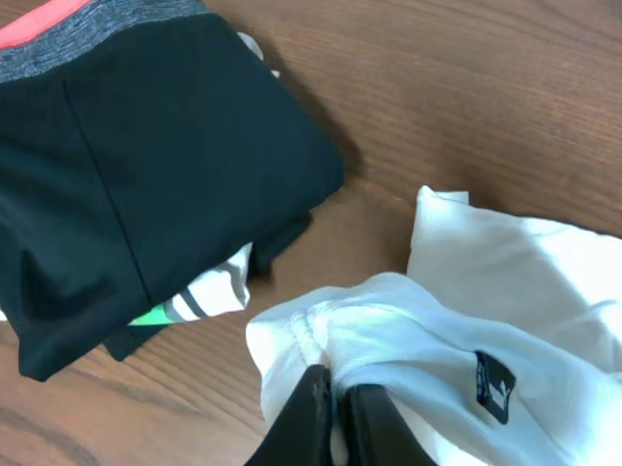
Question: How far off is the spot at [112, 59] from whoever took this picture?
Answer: 10.7 in.

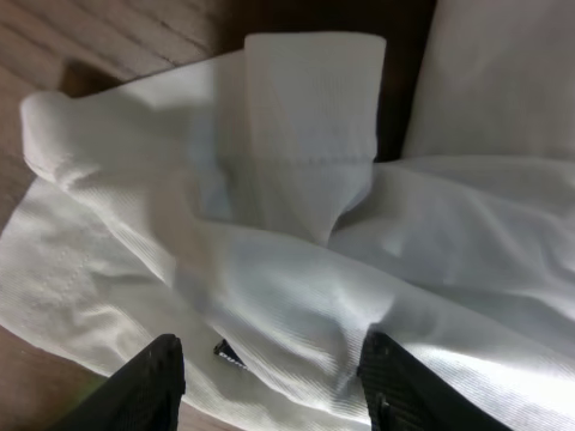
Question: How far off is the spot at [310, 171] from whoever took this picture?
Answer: 3.5 in.

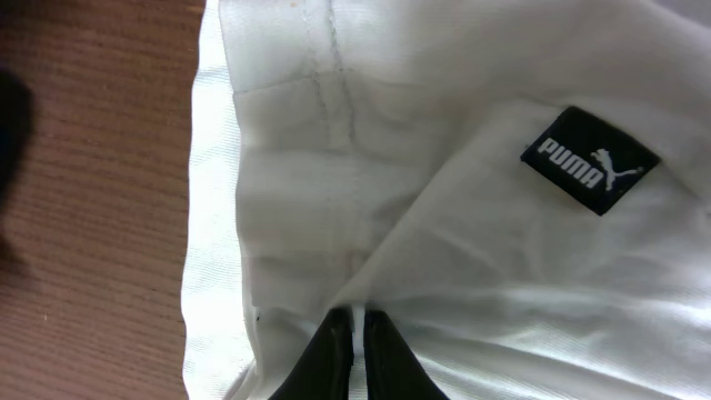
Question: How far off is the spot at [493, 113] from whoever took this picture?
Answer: 3.2 in.

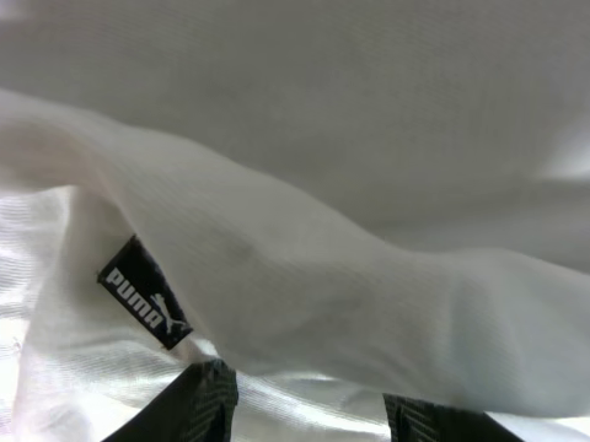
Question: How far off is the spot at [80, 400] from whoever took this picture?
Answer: 3.8 in.

